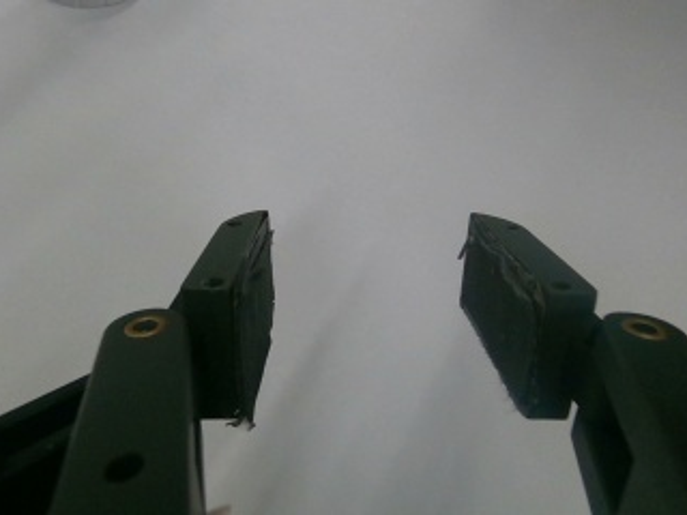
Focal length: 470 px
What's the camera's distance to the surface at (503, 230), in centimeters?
10.3 centimeters.
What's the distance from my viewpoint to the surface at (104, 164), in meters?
0.180 meters.
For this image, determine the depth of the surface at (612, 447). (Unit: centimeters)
7.1 centimeters.
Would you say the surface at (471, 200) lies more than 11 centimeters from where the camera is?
Yep.
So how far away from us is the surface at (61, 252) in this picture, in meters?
0.166 meters.
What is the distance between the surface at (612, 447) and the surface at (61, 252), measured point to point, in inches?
6.8 inches.
